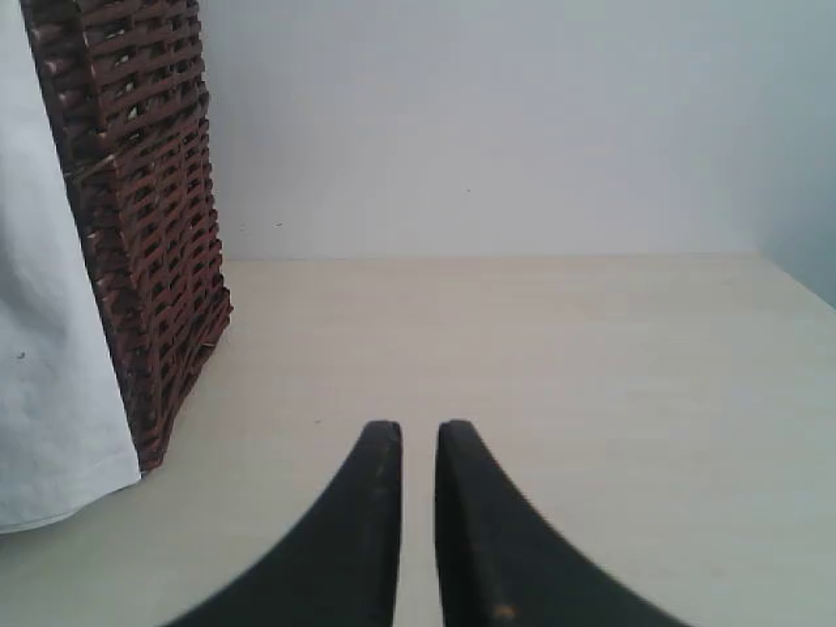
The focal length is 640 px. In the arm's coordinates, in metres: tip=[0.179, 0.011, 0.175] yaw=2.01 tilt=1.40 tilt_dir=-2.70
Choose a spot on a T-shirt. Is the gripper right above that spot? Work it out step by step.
T-shirt: pixel (39, 367)
Where the gripper would land: below the picture
Gap right in the picture ≈ -0.178 m
Gap up in the picture ≈ 0.160 m
Picture right, in the arm's axes = (cos(yaw), sin(yaw)) = (cos(2.01), sin(2.01)) = (-0.425, 0.905)
Picture up, in the arm's axes = (-sin(yaw), cos(yaw)) = (-0.905, -0.425)
Move = gap right × picture right + gap up × picture up = -0.178 × (-0.425, 0.905) + 0.160 × (-0.905, -0.425) = (-0.069, -0.229) m
Target = tip + move = (0.179, 0.011) + (-0.069, -0.229) = (0.110, -0.218) m
Length of the move = √((-0.069)² + (-0.229)²) = 0.239 m
Lined up (within 0.02 m)? 0.239 ≥ 0.02, so no
